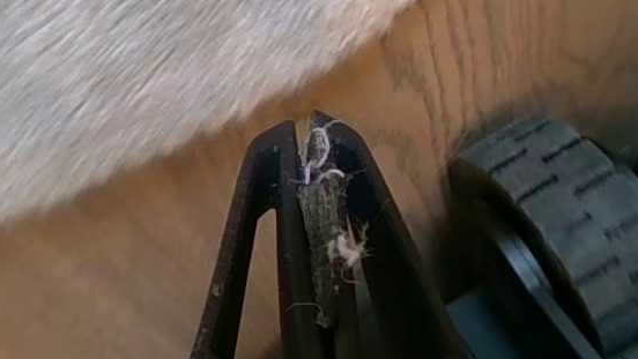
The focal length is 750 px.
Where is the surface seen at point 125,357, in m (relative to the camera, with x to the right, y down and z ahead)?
(-0.125, 0.115, 0.474)

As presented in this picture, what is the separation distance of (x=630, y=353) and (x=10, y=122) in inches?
11.68

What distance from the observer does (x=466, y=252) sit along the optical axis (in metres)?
0.454

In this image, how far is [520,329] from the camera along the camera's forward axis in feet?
1.374

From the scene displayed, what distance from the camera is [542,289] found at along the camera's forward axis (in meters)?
0.391

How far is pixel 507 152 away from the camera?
39.7 centimetres

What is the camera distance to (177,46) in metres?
0.284

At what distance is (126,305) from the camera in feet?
1.416

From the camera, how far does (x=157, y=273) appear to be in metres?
0.422

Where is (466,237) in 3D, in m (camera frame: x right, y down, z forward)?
(0.082, 0.033, 0.439)

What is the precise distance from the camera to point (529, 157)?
0.392 metres

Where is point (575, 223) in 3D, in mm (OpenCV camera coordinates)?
(122, 21, 377)

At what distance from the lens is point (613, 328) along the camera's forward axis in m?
0.375

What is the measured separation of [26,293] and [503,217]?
25.1 cm
